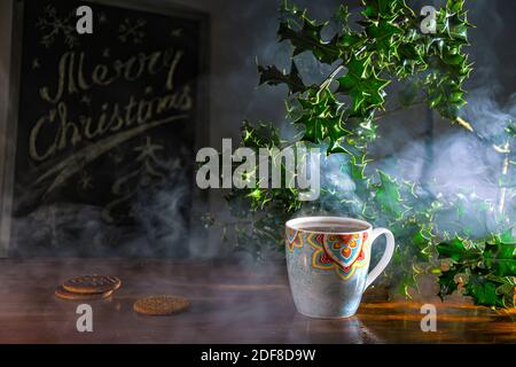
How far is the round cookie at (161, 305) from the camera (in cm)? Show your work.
Opposite edges: (132, 306), (190, 303)
Physical size ≈ 8.5 cm
Size in pixels = √((190 - 132)² + (306 - 303)²) = 58 px
Focal length ≈ 560 px
Distance from the camera = focal length × physical size / size in pixels = 560 × 8.5 / 58 = 82.1 cm
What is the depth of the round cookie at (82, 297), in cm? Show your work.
Opposite edges: (54, 293), (109, 296)
Physical size ≈ 8.7 cm
Size in pixels = √((109 - 54)² + (296 - 293)²) = 55 px
Distance from the camera = focal length × physical size / size in pixels = 560 × 8.7 / 55 = 88.6 cm
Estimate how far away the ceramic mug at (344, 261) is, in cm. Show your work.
Opposite edges: (285, 251), (394, 251)
Physical size ≈ 15.6 cm
Size in pixels = 394 - 285 = 109 px
Distance from the camera = focal length × physical size / size in pixels = 560 × 15.6 / 109 = 80.1 cm
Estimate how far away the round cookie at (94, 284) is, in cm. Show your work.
Opposite edges: (61, 284), (121, 284)
Physical size ≈ 9.6 cm
Size in pixels = 121 - 61 = 60 px
Distance from the camera = focal length × physical size / size in pixels = 560 × 9.6 / 60 = 89.6 cm
